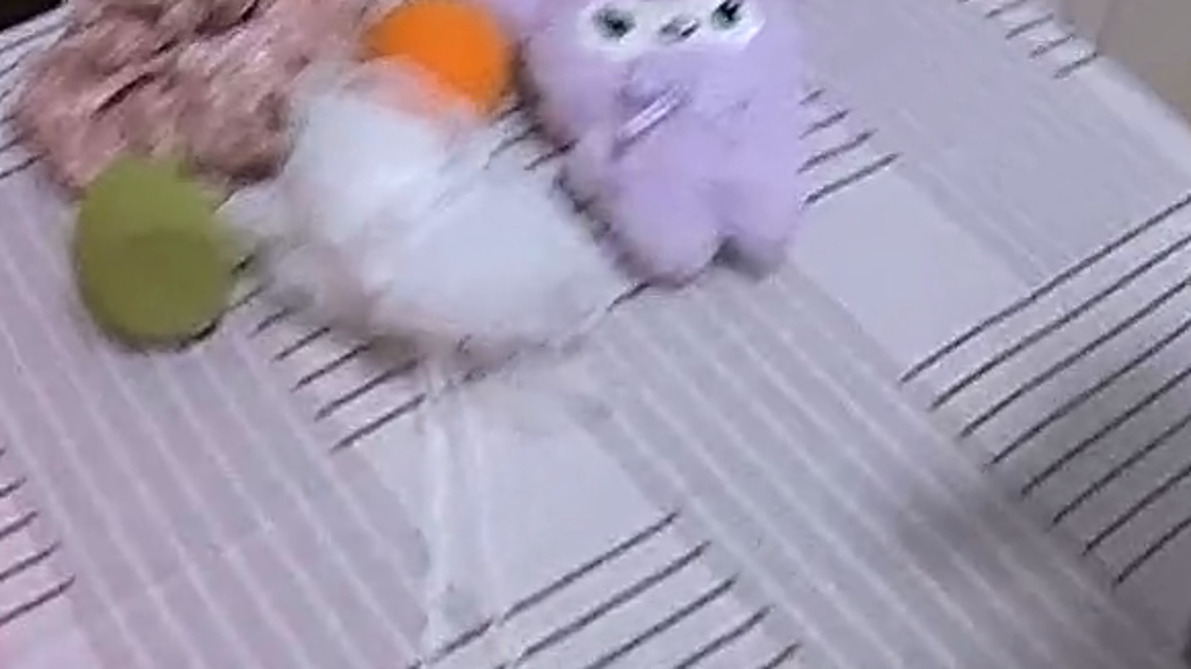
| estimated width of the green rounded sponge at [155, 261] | 4.0cm. |
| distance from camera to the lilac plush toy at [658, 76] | 39.8cm. |
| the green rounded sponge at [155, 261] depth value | 35.9cm. |
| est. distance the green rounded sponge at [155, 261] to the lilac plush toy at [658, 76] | 13.9cm. |
